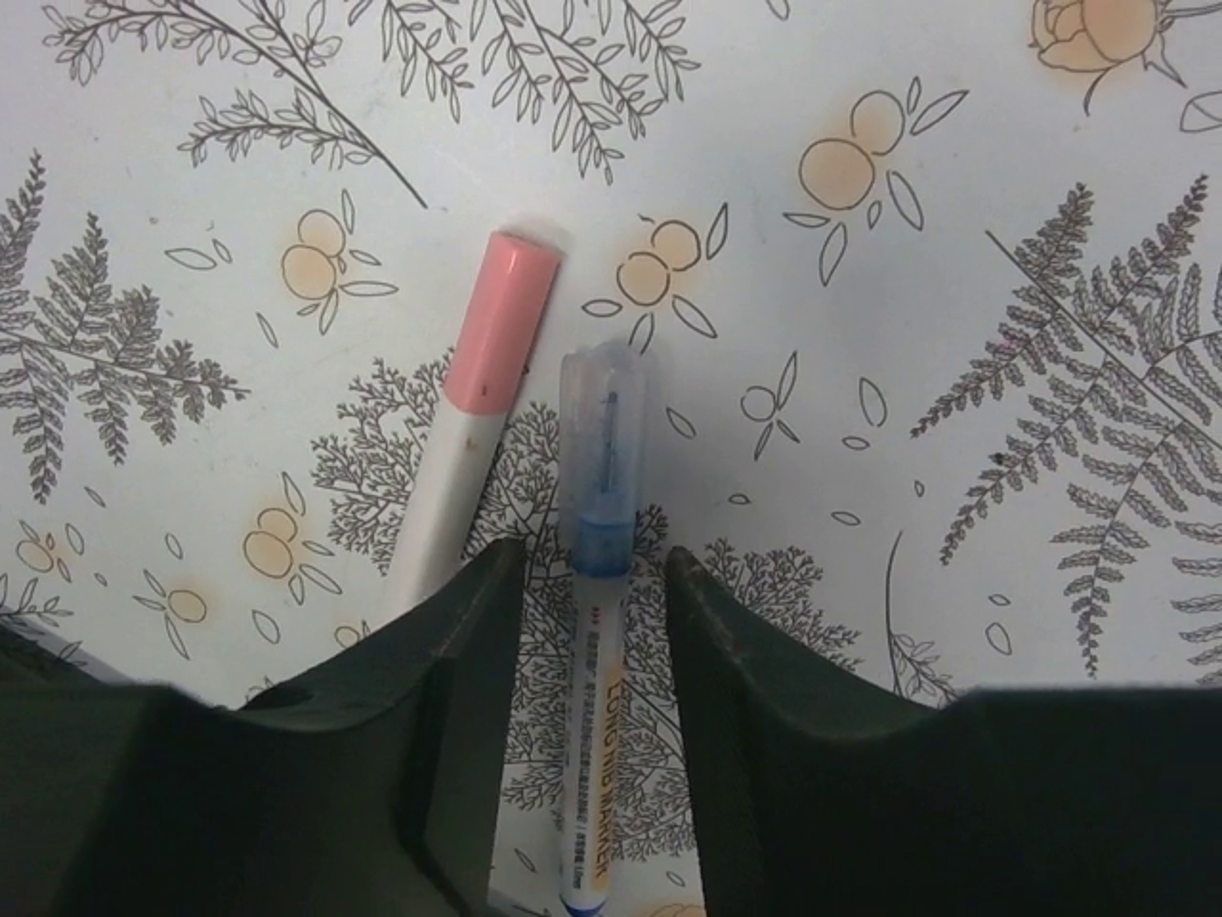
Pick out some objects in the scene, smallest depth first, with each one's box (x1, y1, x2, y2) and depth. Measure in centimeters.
- pink and white marker: [376, 231, 559, 627], 13.0 cm
- blue and white pen: [559, 342, 647, 917], 13.5 cm

